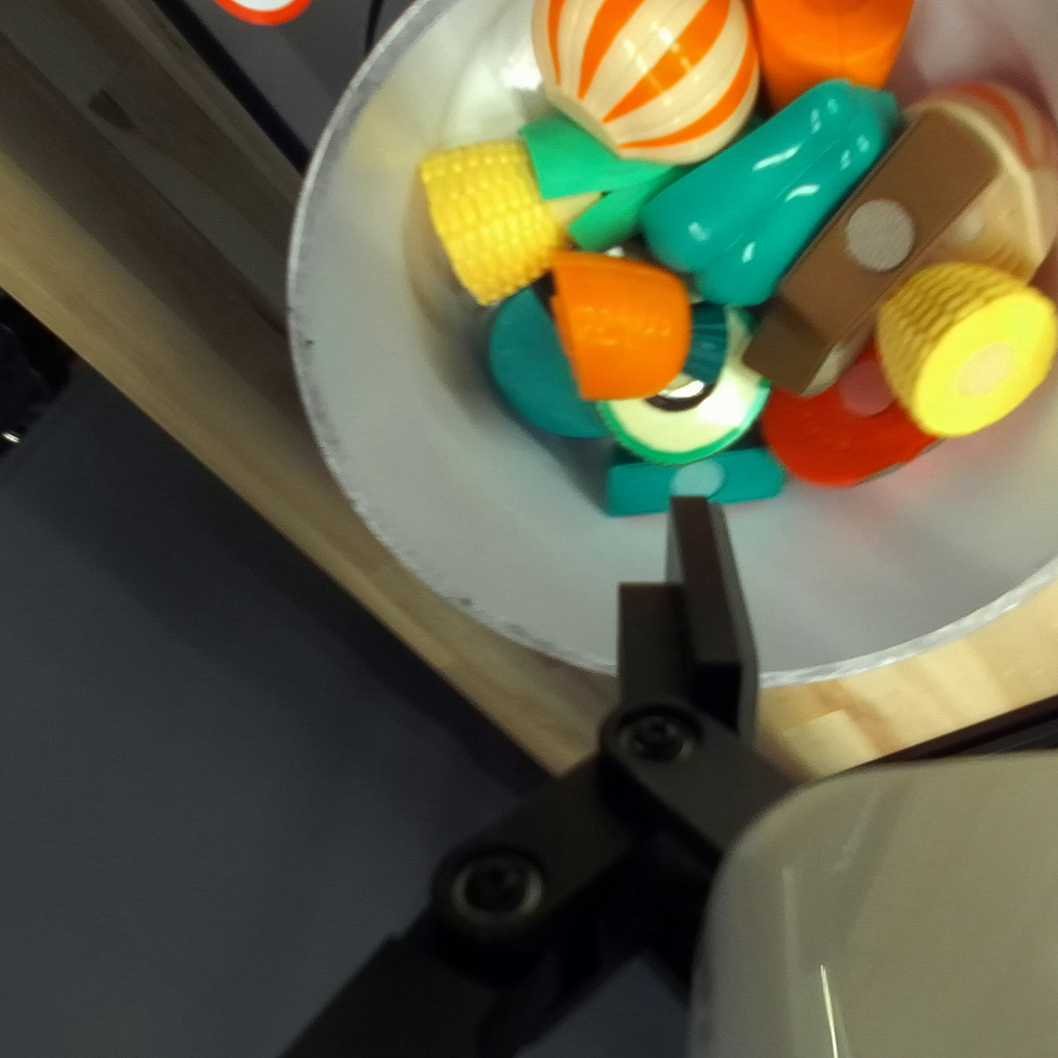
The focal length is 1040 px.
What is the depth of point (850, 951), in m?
0.066
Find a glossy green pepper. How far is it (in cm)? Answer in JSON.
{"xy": [742, 211], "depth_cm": 23.3}
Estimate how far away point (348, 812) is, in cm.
54.2
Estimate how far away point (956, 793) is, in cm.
7.6
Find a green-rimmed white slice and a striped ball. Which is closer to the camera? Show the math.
Green-rimmed white slice: at (697, 416), depth ≈ 27.9 cm
Striped ball: at (650, 60), depth ≈ 21.4 cm
Compare the depths: 21.4 < 27.9
Closer to the camera: striped ball
